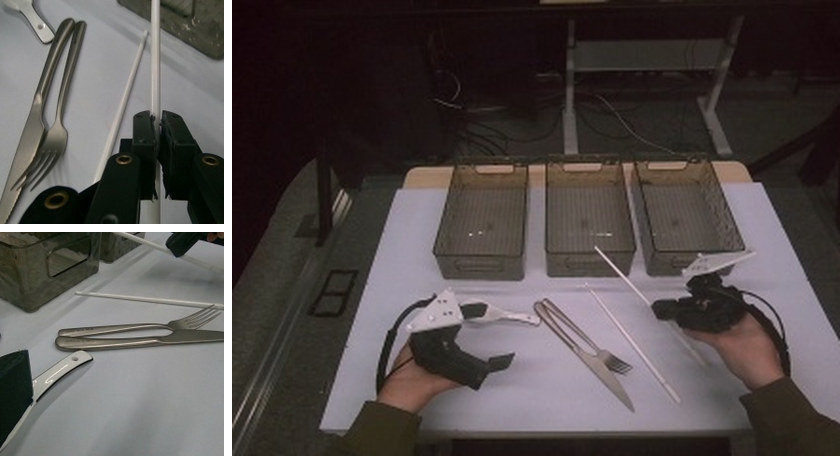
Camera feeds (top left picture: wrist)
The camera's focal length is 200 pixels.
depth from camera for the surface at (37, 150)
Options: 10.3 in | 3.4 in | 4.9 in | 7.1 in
7.1 in
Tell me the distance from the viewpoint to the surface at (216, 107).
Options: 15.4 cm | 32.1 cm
15.4 cm
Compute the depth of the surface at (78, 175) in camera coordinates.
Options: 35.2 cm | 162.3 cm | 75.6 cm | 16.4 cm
16.4 cm
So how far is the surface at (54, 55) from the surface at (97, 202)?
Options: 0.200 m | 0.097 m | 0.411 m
0.200 m
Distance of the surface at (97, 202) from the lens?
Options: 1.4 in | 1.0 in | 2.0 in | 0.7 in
2.0 in
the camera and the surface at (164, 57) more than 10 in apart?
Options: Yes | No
No
